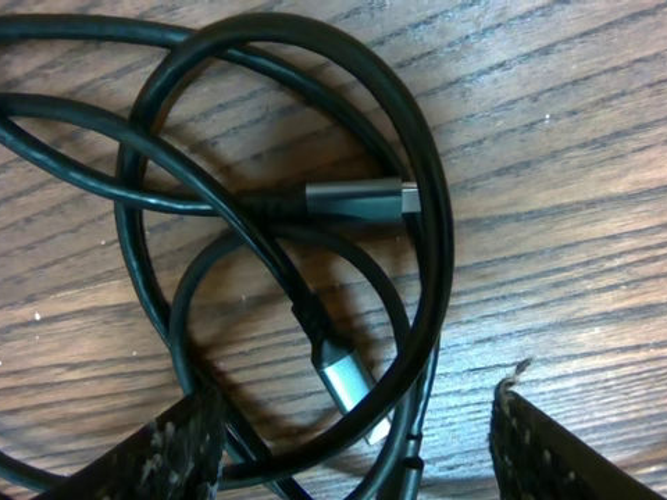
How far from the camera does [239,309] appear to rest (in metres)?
0.118

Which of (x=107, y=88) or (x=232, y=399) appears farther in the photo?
(x=232, y=399)

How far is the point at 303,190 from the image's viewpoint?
9.8cm

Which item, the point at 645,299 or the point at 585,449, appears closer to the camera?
the point at 585,449

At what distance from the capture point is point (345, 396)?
0.357ft

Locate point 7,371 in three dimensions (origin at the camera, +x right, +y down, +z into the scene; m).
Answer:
(-0.089, 0.033, 0.129)

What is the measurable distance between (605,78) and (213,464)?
0.378 feet

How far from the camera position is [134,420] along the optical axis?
0.429ft

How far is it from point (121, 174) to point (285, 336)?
5.5 centimetres

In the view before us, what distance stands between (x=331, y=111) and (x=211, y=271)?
0.049 metres

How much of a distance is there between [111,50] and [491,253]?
98 millimetres

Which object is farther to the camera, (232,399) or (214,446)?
(232,399)

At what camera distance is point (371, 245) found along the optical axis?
0.359 feet

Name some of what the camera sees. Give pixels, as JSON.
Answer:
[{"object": "cables", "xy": [264, 209]}]

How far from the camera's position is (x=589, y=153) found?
0.325 feet

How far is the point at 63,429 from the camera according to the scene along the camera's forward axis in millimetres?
133

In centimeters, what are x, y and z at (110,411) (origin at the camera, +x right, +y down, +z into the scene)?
(-6.3, 4.6, 13.0)

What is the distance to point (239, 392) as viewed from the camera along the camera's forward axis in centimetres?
12.5
